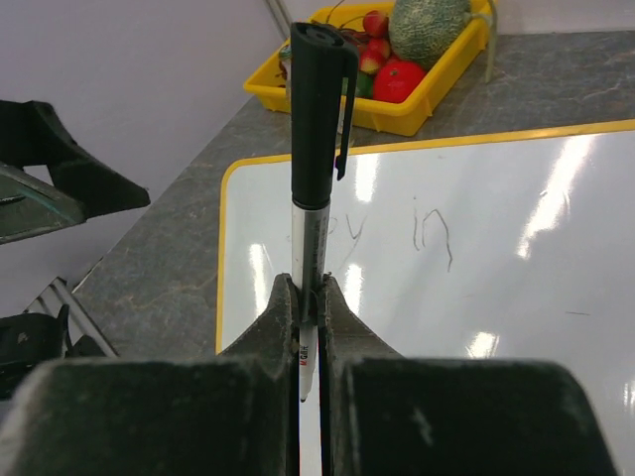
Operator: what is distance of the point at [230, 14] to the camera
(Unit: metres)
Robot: 0.80 metres
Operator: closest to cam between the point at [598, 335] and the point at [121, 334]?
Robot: the point at [598, 335]
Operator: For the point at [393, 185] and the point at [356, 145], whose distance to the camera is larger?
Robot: the point at [356, 145]
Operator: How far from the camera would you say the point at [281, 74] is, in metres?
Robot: 0.75 metres
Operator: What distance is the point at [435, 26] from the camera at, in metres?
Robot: 0.52 metres
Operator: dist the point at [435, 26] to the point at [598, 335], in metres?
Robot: 0.45 metres
